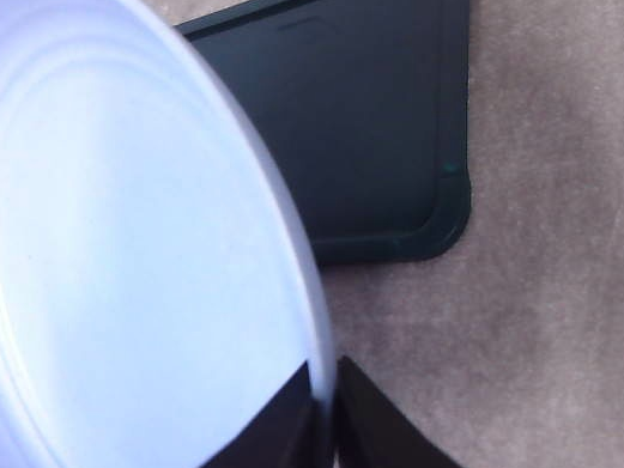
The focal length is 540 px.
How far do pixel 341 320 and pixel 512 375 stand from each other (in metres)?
0.079

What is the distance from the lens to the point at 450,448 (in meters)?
0.213

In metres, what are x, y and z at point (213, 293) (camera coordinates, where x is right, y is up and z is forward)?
(-0.026, -0.016, 0.145)

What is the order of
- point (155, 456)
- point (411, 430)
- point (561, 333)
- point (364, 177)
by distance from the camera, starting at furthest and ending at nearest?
1. point (364, 177)
2. point (561, 333)
3. point (155, 456)
4. point (411, 430)

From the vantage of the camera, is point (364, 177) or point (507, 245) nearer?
point (507, 245)

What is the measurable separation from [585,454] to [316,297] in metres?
0.148

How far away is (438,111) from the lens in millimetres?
244

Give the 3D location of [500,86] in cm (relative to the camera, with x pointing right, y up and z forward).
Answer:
(8.3, 6.5, 24.0)

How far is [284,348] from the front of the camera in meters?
0.130

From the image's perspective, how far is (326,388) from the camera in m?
0.104

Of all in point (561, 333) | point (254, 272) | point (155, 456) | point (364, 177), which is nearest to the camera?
point (254, 272)

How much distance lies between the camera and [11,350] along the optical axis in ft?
0.697

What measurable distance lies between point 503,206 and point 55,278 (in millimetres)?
176

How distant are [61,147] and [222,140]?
2.93 inches

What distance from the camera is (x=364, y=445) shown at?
0.082 m

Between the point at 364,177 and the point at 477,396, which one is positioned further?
the point at 364,177

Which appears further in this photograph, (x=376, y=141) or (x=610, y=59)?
(x=376, y=141)

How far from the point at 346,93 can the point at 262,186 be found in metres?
0.196

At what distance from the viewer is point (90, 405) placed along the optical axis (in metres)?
0.195

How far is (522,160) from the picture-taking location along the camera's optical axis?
0.742 ft

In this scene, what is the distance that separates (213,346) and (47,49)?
0.095 m

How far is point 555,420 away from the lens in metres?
0.196

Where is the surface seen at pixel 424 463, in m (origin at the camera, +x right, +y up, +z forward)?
(0.016, -0.033, 0.077)
